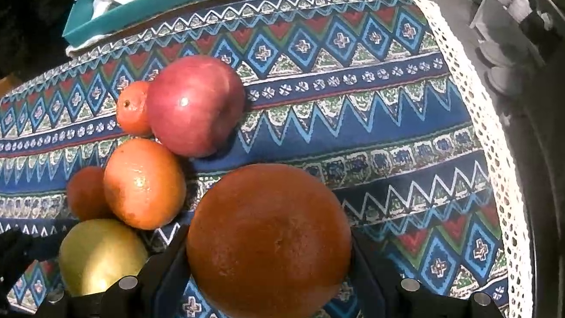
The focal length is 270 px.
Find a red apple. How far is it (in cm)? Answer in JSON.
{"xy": [195, 101], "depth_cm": 15.4}
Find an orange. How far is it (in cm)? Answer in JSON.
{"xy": [145, 179], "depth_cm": 15.4}
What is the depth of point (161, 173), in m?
0.159
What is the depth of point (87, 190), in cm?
16.8
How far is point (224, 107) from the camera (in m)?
0.165
